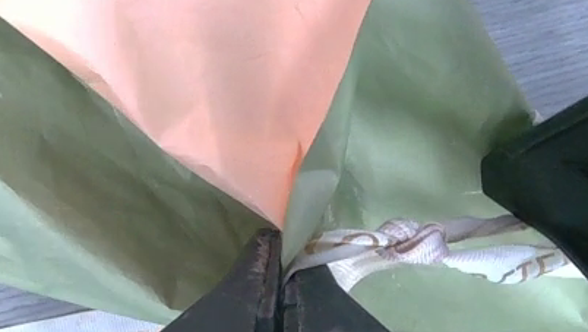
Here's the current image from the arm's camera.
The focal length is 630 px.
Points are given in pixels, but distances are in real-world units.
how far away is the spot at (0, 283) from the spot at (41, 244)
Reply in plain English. The Euclidean distance from the spot at (41, 244) to the spot at (0, 283) measures 2.3 centimeters.
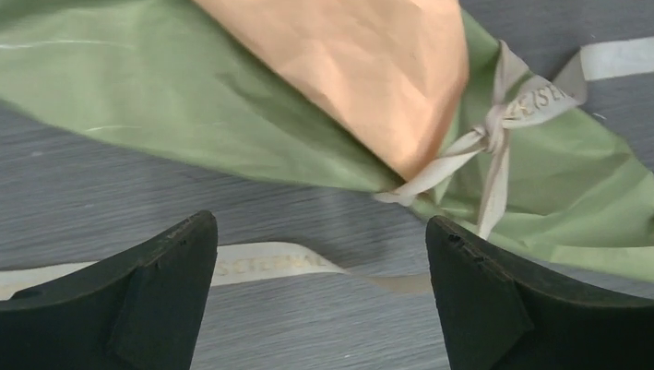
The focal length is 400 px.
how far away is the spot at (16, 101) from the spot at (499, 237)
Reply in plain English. The Euclidean distance from the spot at (499, 237) to the spot at (16, 101) measures 26.9 centimeters.
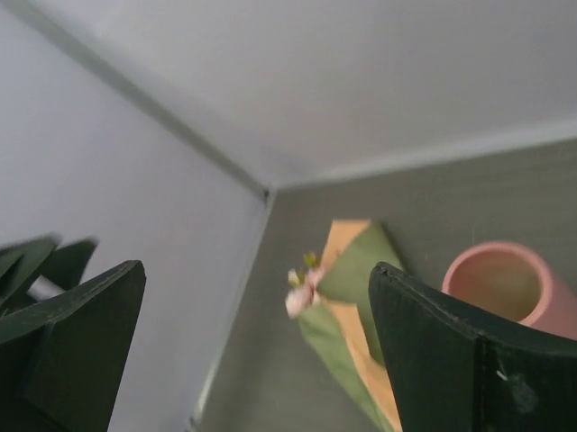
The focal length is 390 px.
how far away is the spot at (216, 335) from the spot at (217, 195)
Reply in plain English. The Euclidean distance from the spot at (217, 195) to the spot at (216, 335) measures 38.1 centimeters.
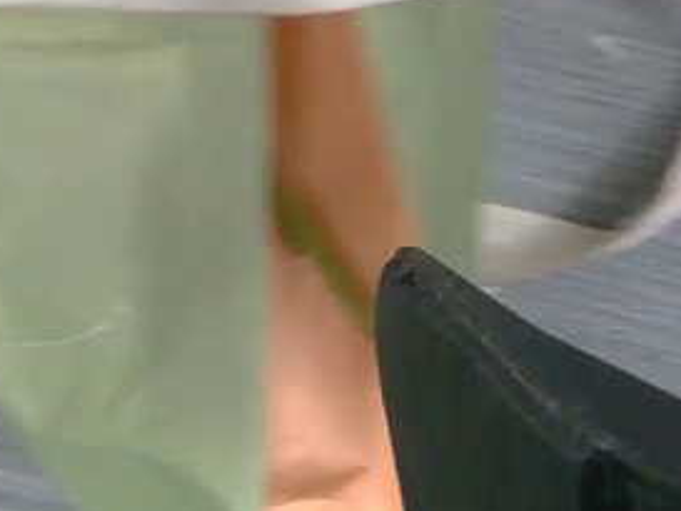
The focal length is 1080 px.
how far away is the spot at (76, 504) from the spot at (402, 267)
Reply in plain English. The Euclidean distance from the spot at (402, 267) to the spot at (76, 504) measures 15.4 centimeters.
